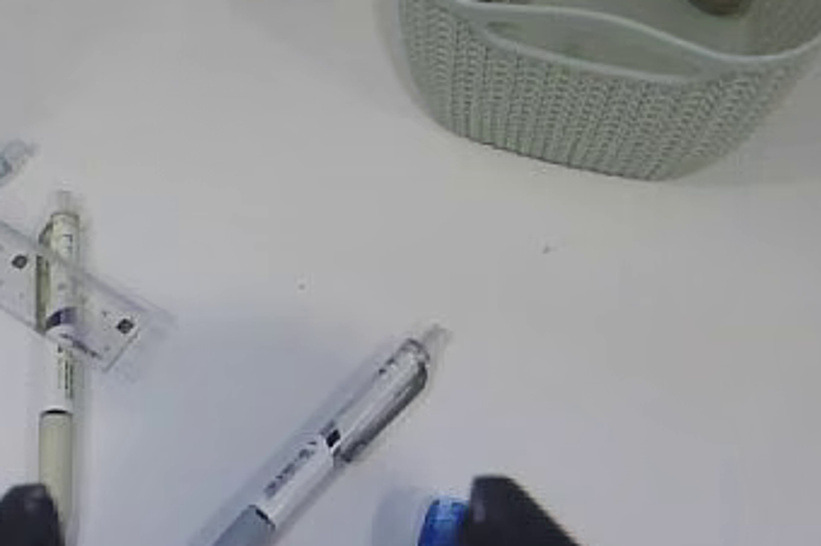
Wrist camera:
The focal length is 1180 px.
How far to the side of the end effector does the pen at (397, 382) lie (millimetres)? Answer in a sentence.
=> Centering the tool tip on the pen at (397, 382) calls for a sideways translation of 57 mm to the right.
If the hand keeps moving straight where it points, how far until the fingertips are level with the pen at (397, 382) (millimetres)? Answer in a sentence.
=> The pen at (397, 382) lies ahead of the gripper tips, along the gripper axis, by 261 mm.
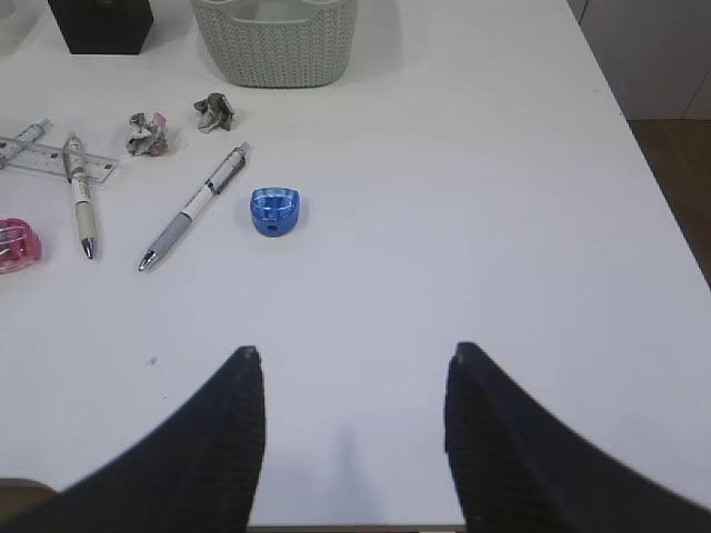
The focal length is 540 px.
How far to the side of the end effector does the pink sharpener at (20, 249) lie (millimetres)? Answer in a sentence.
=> Centering the tool tip on the pink sharpener at (20, 249) calls for a sideways translation of 235 mm to the left.
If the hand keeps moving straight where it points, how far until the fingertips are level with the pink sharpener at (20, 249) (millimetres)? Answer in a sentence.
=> The pink sharpener at (20, 249) lies ahead of the gripper tips, along the gripper axis, by 267 mm.
